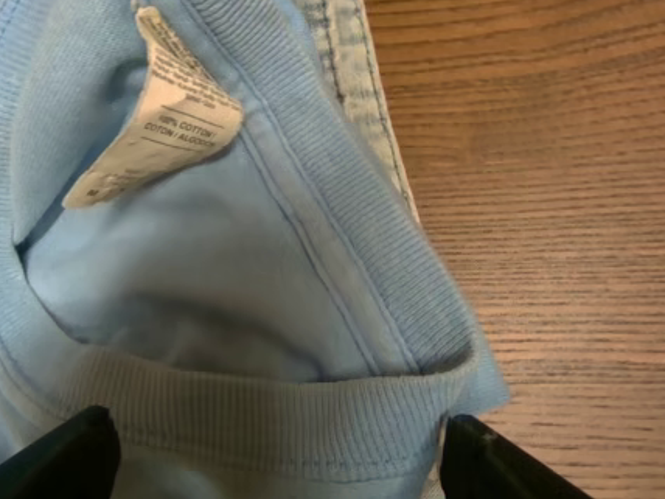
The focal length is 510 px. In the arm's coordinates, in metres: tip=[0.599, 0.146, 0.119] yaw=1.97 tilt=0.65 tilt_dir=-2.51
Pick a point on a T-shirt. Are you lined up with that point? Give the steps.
T-shirt: pixel (229, 305)
Where the gripper would land if lowered straight down: (285, 424)
Offset right in the image: about -0.015 m
Offset up in the image: about 0.026 m
Image right, in the arm's axes = (cos(yaw), sin(yaw)) = (cos(1.97), sin(1.97)) = (-0.389, 0.921)
Image up, in the arm's axes = (-sin(yaw), cos(yaw)) = (-0.921, -0.389)
Move = offset right * image right + offset up * image up = -0.015 * (-0.389, 0.921) + 0.026 * (-0.921, -0.389) = (-0.018, -0.024) m
New position = tip + move = (0.599, 0.146) + (-0.018, -0.024) = (0.581, 0.122) m
Distance to move = sqrt((-0.018)^2 + (-0.024)^2) = 0.030 m
Lined up (within 0.02 m)? 0.030 >= 0.02, so no
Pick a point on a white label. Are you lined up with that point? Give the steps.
White label: pixel (184, 123)
Where the gripper would land if lowered straight down: (285, 424)
Offset right in the image: about -0.020 m
Offset up in the image: about 0.063 m
Image right, in the arm's axes = (cos(yaw), sin(yaw)) = (cos(1.97), sin(1.97)) = (-0.389, 0.921)
Image up, in the arm's axes = (-sin(yaw), cos(yaw)) = (-0.921, -0.389)
Move = offset right * image right + offset up * image up = -0.020 * (-0.389, 0.921) + 0.063 * (-0.921, -0.389) = (-0.050, -0.043) m
New position = tip + move = (0.599, 0.146) + (-0.050, -0.043) = (0.549, 0.103) m
Distance to move = sqrt((-0.050)^2 + (-0.043)^2) = 0.066 m
Lined up (within 0.02 m)? 0.066 >= 0.02, so no
